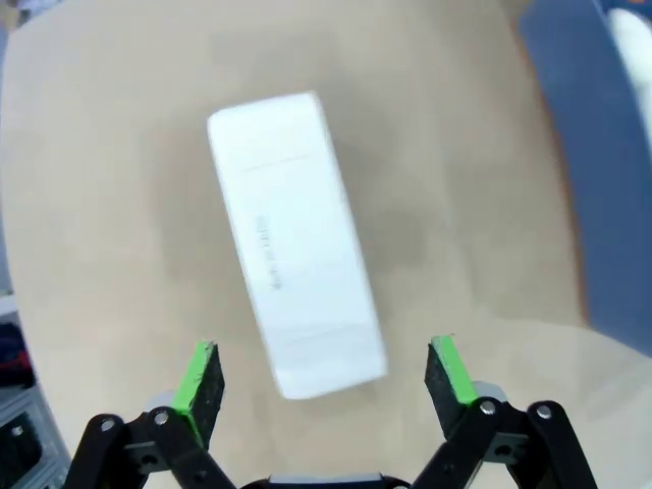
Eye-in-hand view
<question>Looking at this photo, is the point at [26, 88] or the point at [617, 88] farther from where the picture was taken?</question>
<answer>The point at [26, 88] is more distant.</answer>
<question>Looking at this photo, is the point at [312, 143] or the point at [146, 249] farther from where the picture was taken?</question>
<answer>The point at [146, 249] is more distant.</answer>
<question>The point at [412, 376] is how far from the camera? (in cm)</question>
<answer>I'd say 22.5 centimeters.</answer>
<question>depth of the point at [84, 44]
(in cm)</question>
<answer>Depth: 20.1 centimeters.</answer>
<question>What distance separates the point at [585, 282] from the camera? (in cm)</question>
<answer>The depth is 22.0 centimeters.</answer>
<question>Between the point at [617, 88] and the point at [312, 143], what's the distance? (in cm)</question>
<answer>About 16.9 centimeters.</answer>
